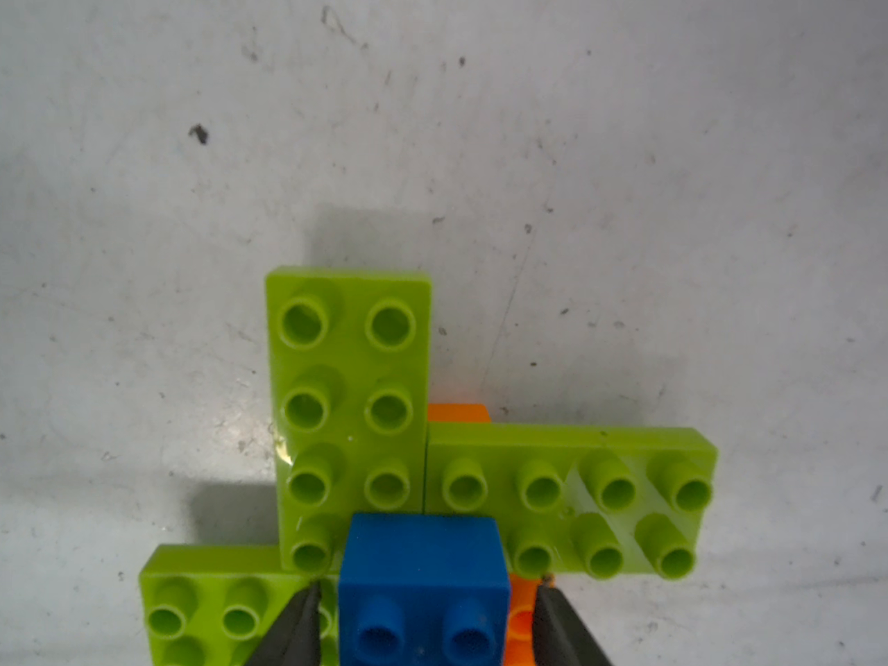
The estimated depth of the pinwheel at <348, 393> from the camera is 9.2 centimeters.
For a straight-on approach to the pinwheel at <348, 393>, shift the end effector 1.7 centimeters to the left and 4.0 centimeters up.
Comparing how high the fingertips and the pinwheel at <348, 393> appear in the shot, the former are lower.
